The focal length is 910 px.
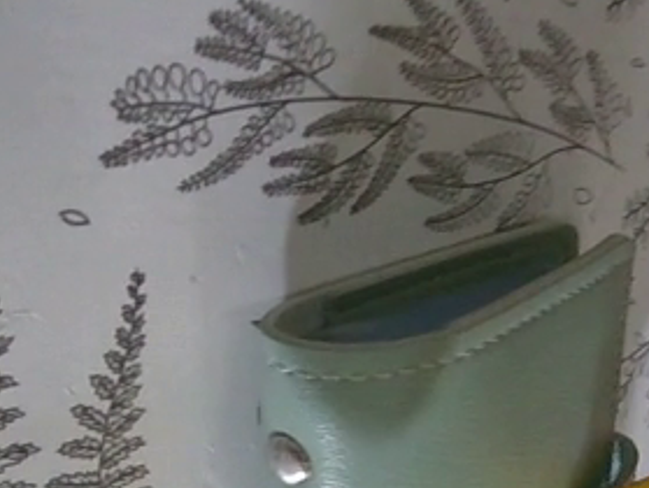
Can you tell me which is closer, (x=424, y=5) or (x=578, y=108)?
(x=424, y=5)

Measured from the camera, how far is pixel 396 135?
0.419 ft

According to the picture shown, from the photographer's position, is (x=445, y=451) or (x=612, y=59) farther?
(x=612, y=59)

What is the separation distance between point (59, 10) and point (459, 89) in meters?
0.063

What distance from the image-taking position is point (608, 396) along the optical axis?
0.147 meters

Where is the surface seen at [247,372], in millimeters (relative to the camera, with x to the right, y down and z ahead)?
(-10, 17, 116)

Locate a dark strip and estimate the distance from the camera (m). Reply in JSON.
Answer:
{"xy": [431, 291], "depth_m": 0.133}

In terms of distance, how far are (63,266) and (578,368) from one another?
77 mm

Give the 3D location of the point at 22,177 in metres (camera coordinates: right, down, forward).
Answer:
(-0.029, -0.006, 0.091)

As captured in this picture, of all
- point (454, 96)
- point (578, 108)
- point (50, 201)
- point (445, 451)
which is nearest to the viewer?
point (50, 201)

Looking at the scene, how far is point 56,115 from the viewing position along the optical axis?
92mm

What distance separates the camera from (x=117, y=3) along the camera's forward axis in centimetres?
9.5

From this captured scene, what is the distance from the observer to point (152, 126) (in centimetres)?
10.0

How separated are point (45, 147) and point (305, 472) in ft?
0.158

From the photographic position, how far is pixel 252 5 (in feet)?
0.349

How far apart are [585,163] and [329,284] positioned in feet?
0.214

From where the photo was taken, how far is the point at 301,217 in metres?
0.118

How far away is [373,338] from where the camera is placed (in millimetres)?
121
